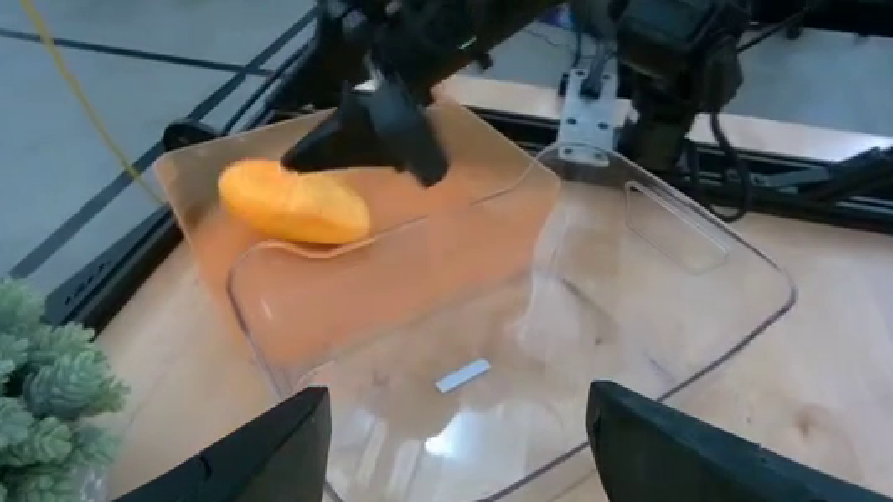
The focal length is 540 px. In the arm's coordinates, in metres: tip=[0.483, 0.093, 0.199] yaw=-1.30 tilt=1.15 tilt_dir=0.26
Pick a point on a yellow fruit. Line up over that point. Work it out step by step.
Yellow fruit: pixel (304, 208)
Going straight down, the gripper lands: below the image
Offset right in the image ≈ -0.075 m
Offset up in the image ≈ 0.227 m
Image right, in the arm's axes = (cos(yaw), sin(yaw)) = (cos(-1.30), sin(-1.30)) = (0.267, -0.964)
Image up, in the arm's axes = (-sin(yaw), cos(yaw)) = (0.964, 0.267)
Move = offset right * image right + offset up * image up = -0.075 * (0.267, -0.964) + 0.227 * (0.964, 0.267) = (0.199, 0.133) m
New position = tip + move = (0.483, 0.093) + (0.199, 0.133) = (0.682, 0.226) m
Length of the move = sqrt(0.199^2 + 0.133^2) = 0.239 m
Already lined up (within 0.02 m)? 0.239 >= 0.02, so no
